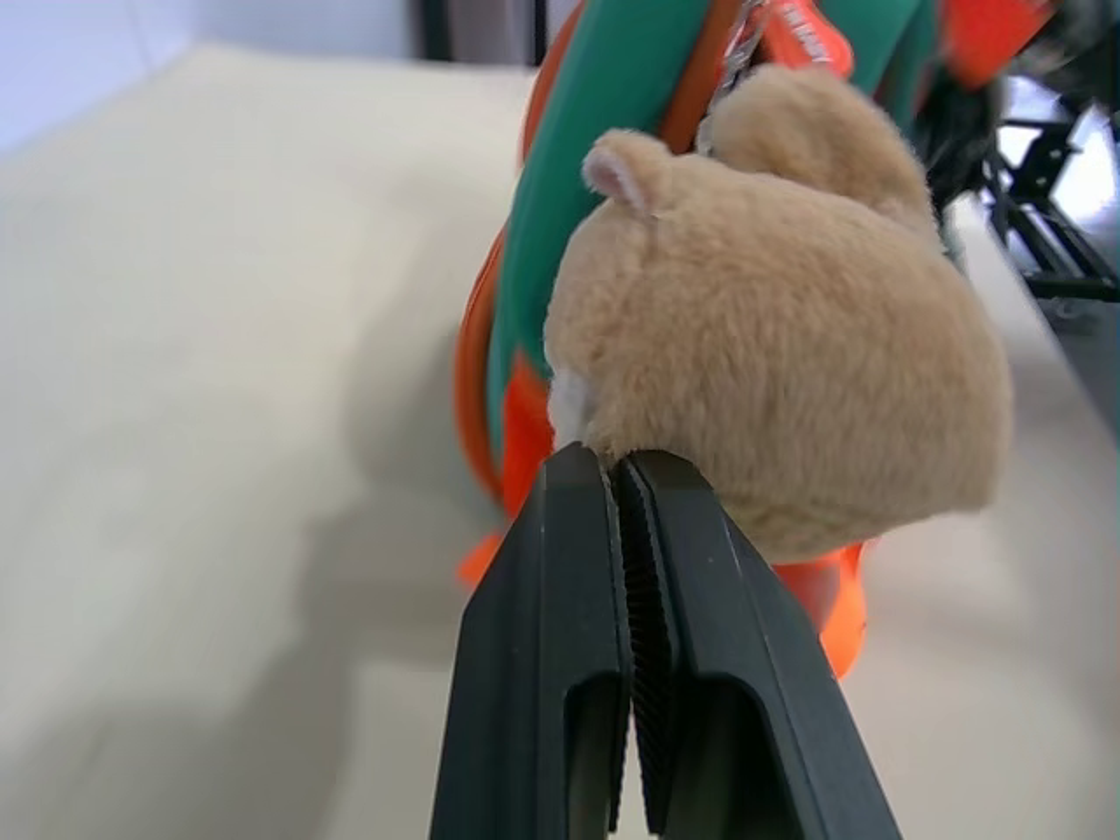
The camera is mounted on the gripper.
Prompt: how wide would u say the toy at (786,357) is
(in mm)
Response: It's about 65 mm across.

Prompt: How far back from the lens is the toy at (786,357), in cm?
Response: 9.5 cm, roughly.

